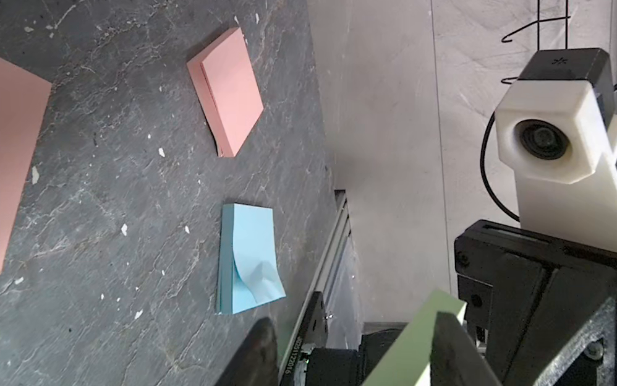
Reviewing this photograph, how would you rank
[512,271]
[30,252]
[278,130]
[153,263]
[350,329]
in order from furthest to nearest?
[350,329] > [278,130] > [153,263] > [30,252] > [512,271]

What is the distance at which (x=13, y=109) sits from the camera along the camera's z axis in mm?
181

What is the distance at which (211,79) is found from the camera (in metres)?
0.31

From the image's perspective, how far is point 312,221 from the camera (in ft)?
1.89

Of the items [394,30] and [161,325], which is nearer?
[161,325]

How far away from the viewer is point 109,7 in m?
0.23

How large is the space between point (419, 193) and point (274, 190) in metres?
0.35

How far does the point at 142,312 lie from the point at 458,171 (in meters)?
0.55

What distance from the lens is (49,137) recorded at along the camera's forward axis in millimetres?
202

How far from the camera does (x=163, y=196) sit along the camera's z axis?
0.28m

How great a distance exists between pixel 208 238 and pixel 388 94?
0.42 m

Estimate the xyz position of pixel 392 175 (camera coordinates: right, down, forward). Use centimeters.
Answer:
(15.0, -3.2, 71.8)

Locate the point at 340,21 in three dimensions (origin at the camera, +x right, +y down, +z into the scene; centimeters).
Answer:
(5.1, -25.5, 62.2)

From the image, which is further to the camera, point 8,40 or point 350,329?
point 350,329

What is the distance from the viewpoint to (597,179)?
14.9 cm

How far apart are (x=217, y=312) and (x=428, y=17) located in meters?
0.48

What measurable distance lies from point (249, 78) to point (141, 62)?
0.12 metres

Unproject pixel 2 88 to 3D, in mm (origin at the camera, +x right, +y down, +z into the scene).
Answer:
(-121, -41, 177)

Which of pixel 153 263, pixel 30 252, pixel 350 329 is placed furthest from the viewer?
pixel 350 329

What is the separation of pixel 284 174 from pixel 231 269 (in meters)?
0.16

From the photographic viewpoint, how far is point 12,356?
0.20m

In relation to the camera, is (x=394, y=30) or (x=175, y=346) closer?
(x=175, y=346)

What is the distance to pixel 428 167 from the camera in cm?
69.3
